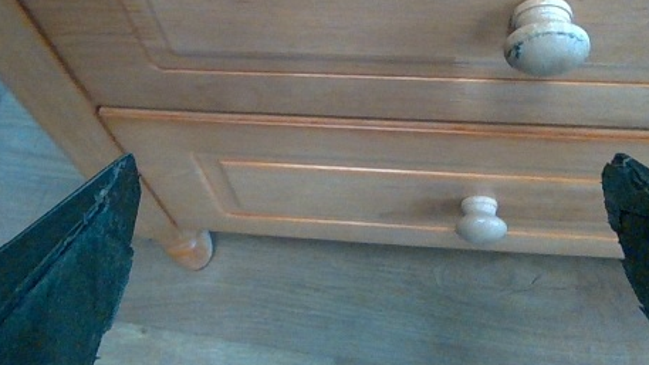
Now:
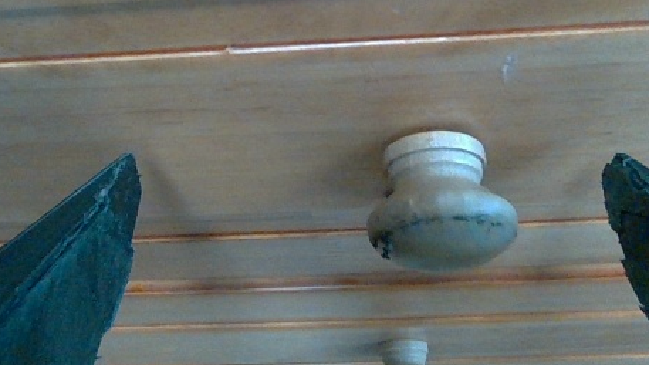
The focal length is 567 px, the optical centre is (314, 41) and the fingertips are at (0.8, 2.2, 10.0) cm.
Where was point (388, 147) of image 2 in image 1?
[518, 7]
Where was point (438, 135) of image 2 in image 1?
out of view
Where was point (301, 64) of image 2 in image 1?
out of view
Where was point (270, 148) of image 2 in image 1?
[450, 3]
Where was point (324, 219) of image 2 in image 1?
[461, 64]
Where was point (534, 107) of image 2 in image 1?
out of view
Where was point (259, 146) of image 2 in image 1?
[444, 1]
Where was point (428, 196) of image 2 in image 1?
[544, 23]
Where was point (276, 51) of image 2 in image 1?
out of view
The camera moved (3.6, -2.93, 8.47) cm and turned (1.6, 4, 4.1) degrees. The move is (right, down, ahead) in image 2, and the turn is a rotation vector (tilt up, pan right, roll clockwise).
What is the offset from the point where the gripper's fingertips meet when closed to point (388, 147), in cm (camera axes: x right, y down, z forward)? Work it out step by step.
Same point in image 1: (518, 7)
Lens distortion: small
Without the rotation = (518, 7) rotated by (-1.6, -4, -4.1) degrees = (472, 11)
Disparity in y = 11 − 147 = -136 px
Pixels from centre = 11 − 41 = -30 px
Depth = (focal length × move down − pixels from centre × move ahead) ÷ disparity = (567 × (-2.93) − (-30) × 8.47) ÷ (-136) = (-1661.31 − (-254.1)) ÷ (-136) = -1407.21 ÷ (-136) = 10.3 cm
Right of the camera = (x − centre x) × depth ÷ focal length = (388 − 314) × 10.3 ÷ 567 = 1.3 cm
Down from the camera = (y − centre y) × depth ÷ focal length = (147 − 41) × 10.3 ÷ 567 = 1.9 cm
From the fingertips = (right, down, depth) − fingertips = (1.3, 1.9, 10.3) − (0.8, 2.2, 10.0) = (0.5, -0.3, 0.3) cm
Between the fingers? yes
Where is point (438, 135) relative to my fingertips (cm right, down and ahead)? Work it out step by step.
Same point in image 1: out of view, so can't triangulate
Estimated depth ≈ 9.5 cm
Right of the camera = (x − centre x) × depth ÷ focal length = (438 − 314) × 9.5 ÷ 567 = 2.1 cm
Down from the camera = (y − centre y) × depth ÷ focal length = (135 − 41) × 9.5 ÷ 567 = 1.6 cm
From the fingertips = (right, down, depth) − fingertips = (2.1, 1.6, 9.5) − (0.8, 2.2, 10.0) = (1.3, -0.6, -0.5) cm
Between the fingers? yes
